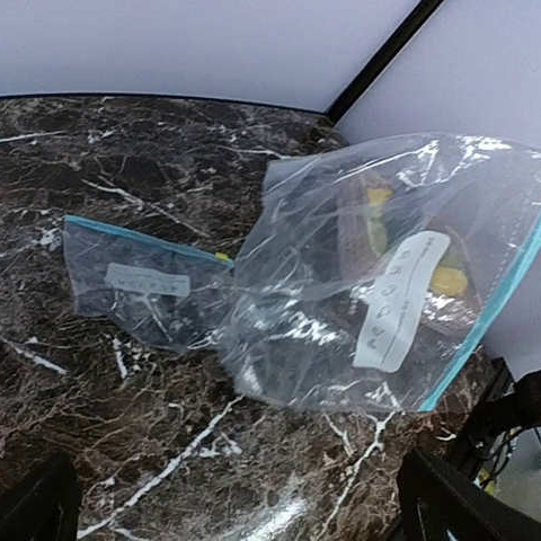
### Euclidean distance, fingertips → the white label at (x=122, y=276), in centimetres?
31.9 centimetres.

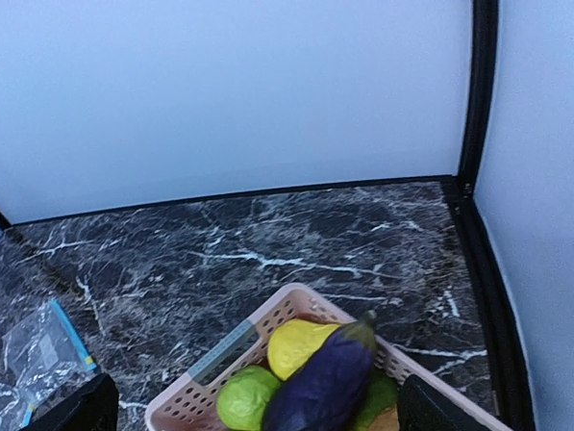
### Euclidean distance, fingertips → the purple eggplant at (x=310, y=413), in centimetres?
16.1 centimetres.

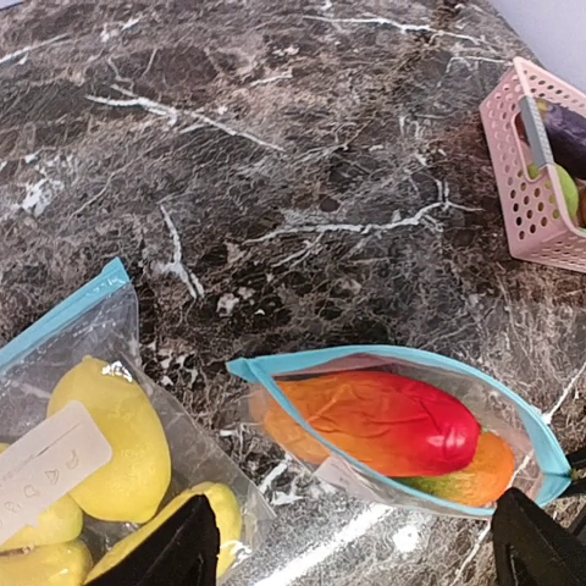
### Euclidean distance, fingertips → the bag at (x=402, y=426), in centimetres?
7.9 centimetres.

